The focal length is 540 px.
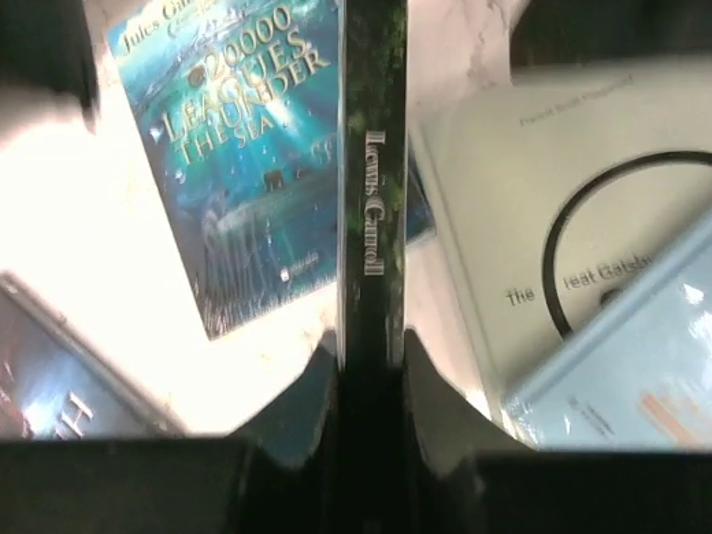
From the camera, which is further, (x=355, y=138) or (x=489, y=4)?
(x=489, y=4)

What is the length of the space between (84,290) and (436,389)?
1.199 ft

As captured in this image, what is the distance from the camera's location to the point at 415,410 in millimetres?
86

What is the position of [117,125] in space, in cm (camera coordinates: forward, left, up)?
(38.5, 16.9, 10.0)

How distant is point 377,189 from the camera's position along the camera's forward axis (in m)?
0.103

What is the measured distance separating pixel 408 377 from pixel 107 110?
36.6cm

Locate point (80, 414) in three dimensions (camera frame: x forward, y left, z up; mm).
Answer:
(365, 185, -99)

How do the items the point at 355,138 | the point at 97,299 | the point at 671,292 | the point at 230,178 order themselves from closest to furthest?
the point at 355,138 < the point at 671,292 < the point at 230,178 < the point at 97,299

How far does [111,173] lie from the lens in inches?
15.23

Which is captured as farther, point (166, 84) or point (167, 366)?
point (167, 366)

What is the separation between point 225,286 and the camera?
1.021ft

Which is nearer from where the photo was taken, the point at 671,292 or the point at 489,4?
the point at 671,292

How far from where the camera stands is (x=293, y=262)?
29.4 cm

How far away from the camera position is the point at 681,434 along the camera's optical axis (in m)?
0.209

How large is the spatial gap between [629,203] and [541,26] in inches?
5.84

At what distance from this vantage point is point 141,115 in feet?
1.116

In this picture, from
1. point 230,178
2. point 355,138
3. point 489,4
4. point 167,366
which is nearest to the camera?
point 355,138

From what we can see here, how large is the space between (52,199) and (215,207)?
0.579 feet

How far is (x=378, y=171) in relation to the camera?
4.04 inches

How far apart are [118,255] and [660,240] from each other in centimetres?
33.7

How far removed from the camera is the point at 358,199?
0.103 m

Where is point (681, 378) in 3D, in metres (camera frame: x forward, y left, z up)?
(0.210, -0.132, -0.045)

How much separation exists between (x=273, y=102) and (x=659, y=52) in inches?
9.46
